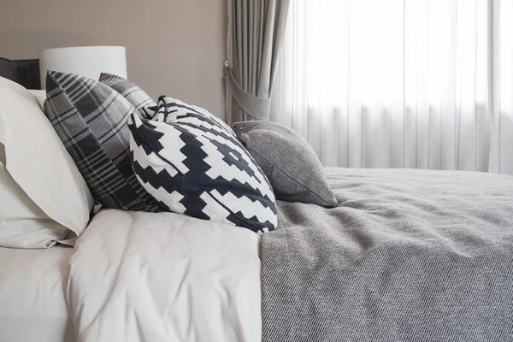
Taking depth into account, what's the distance between the curtain tieback located at column 248, row 98 and the black and white checkered pillow located at column 200, row 168 (feet)?
7.9 ft
So which is further, the plaid pillow located at column 96, row 138 or the surface at column 408, row 103?
The surface at column 408, row 103
Going by depth from the camera, is the curtain tieback the nearer one relative to the black and white checkered pillow located at column 200, row 168? (yes/no)
No
